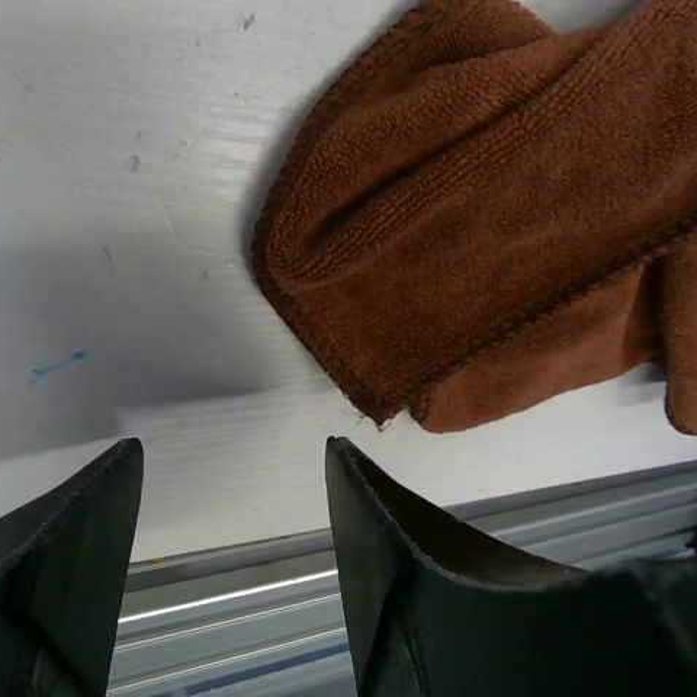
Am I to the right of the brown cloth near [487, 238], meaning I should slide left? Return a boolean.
false
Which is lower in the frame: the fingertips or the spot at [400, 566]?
the spot at [400, 566]
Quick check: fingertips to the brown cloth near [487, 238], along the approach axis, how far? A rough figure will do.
4 cm
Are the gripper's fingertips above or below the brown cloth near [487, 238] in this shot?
below
